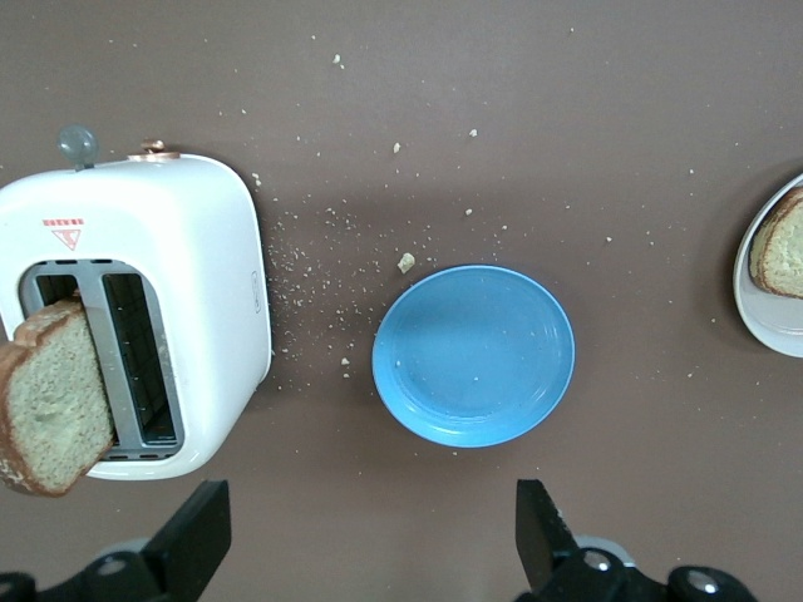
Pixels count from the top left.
Question: Compute the lateral displacement of the slice @ (57, 432) from the center of the fingertips.
A: 8.0 inches to the left
B: 8.0 inches to the right
Answer: A: 8.0 inches to the left

Question: How far is the slice @ (57, 432) in front of your fingers, counting only the direction they point?
A: 1.1 inches
B: 10.7 inches
C: 5.1 inches
D: 2.4 inches
Answer: C: 5.1 inches

Question: How far is the fingertip position from the blue plate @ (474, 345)?
A: 6.7 inches
B: 13.1 inches
C: 1.8 inches
D: 3.5 inches
Answer: B: 13.1 inches

Question: What tool-frame translation puts the tip on the toaster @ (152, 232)?
A: 5.7 inches to the left, 3.8 inches down, 5.4 inches forward
B: 5.7 inches to the right, 3.8 inches up, 5.4 inches forward
C: 5.7 inches to the right, 3.8 inches down, 5.4 inches forward
D: 5.7 inches to the left, 3.8 inches up, 5.4 inches forward
Answer: D: 5.7 inches to the left, 3.8 inches up, 5.4 inches forward

Question: How far apart sideways are the gripper tips and the red warning triangle label, and in what direction?
A: 7.6 inches to the right
B: 7.6 inches to the left
Answer: B: 7.6 inches to the left

